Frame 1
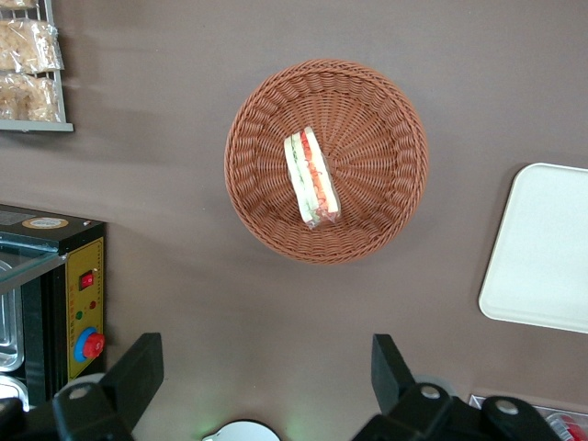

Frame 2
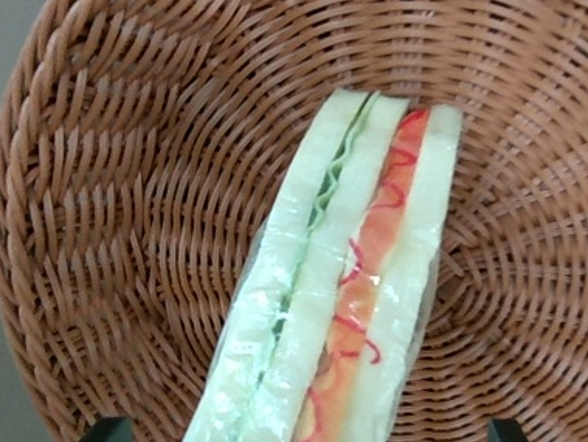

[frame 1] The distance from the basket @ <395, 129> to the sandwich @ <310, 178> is 15.7 cm.
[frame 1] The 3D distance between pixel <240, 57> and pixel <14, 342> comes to 55.3 cm.
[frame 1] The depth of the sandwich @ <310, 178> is 47.8 cm.
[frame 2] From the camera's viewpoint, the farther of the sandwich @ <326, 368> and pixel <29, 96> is pixel <29, 96>.
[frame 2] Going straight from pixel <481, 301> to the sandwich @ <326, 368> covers 9.9 cm.
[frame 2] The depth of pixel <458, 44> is 20.6 cm.
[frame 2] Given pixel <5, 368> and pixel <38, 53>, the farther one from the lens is pixel <5, 368>.
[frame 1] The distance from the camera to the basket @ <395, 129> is 52.3 cm.
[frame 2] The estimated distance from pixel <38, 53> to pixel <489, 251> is 16.9 cm.
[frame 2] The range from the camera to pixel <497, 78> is 20.6 cm.
